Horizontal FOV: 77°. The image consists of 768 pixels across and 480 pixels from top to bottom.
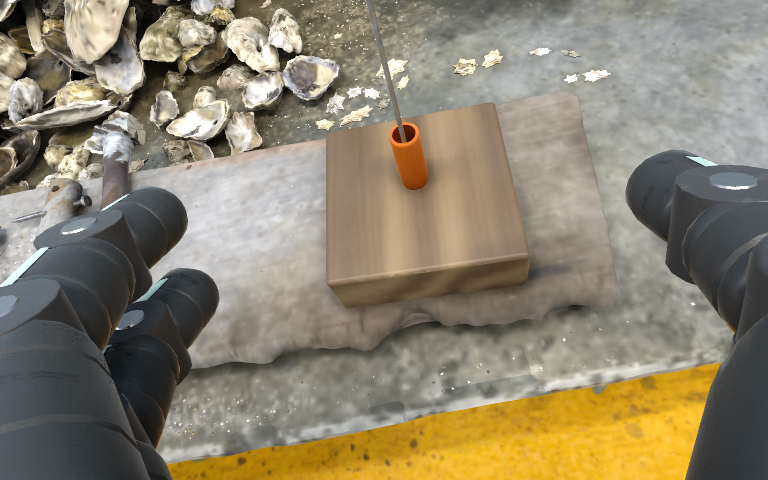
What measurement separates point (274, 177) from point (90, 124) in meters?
0.26

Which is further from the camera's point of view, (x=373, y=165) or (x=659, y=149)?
(x=659, y=149)

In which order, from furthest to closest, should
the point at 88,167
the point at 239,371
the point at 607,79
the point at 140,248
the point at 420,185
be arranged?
1. the point at 88,167
2. the point at 607,79
3. the point at 239,371
4. the point at 420,185
5. the point at 140,248

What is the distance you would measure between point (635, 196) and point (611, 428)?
0.62m

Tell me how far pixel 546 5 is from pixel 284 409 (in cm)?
41.2

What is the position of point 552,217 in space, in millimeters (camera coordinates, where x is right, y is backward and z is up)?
(104, -296, 14)

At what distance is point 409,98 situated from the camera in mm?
421

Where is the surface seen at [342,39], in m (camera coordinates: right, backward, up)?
(-0.041, -0.477, 0.200)

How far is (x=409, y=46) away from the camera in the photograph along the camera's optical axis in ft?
1.49

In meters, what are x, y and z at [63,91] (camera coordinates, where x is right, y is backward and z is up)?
(-0.324, -0.484, 0.150)

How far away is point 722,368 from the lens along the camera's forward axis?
0.08m

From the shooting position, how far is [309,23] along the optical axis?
49.9cm

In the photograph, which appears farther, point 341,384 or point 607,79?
point 607,79

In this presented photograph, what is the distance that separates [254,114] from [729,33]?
0.40m

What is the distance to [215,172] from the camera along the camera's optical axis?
0.37 metres

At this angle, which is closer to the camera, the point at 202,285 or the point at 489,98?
the point at 202,285

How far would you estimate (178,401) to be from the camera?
33.1 cm

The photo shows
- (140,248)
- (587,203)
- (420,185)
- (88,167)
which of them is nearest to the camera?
(140,248)

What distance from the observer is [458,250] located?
0.832 feet

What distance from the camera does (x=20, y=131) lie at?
480 millimetres

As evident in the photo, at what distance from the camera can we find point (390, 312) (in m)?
0.29

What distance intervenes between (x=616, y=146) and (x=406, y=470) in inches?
20.68

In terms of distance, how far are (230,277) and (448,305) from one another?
5.80 inches
